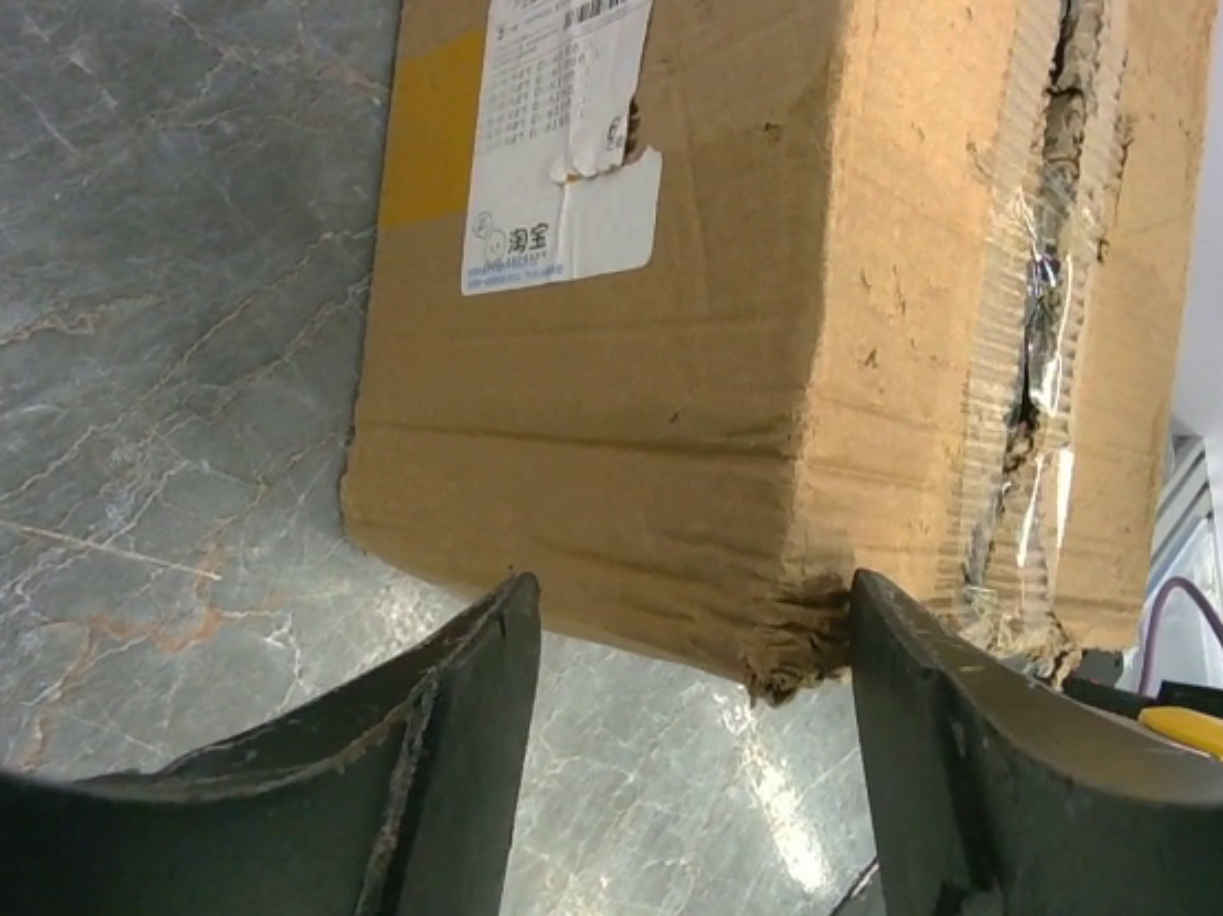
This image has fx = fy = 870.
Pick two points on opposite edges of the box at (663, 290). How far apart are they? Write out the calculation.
Real size ≈ 22.0 cm
Edge pixels: (376, 260), (1175, 346)
Apparent size = √((1175 − 376)² + (346 − 260)²) = 804 px
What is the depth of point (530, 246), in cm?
19.2
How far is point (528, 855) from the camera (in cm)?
31.2
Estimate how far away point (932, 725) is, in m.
0.095
